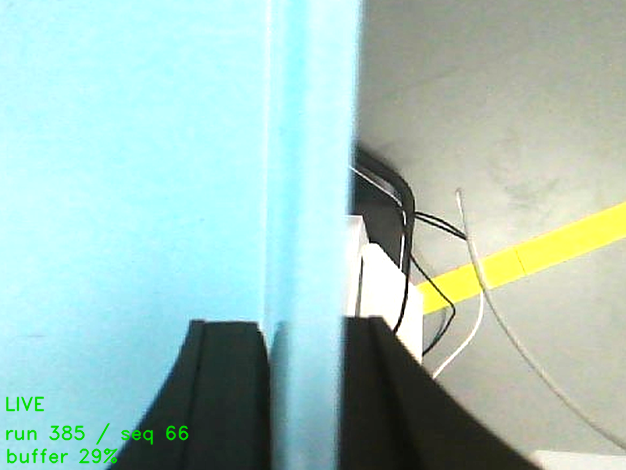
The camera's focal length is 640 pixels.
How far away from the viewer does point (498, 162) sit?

97.7cm

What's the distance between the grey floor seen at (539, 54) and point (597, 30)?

9.6cm

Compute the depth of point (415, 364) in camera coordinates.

9.6cm

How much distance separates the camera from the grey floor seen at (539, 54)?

95.7cm

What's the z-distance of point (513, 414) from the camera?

110.4cm

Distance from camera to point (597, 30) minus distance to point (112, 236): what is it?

79.0cm

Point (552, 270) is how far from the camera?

101.5cm

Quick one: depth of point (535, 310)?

103.0cm

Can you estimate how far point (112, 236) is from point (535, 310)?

95.0cm

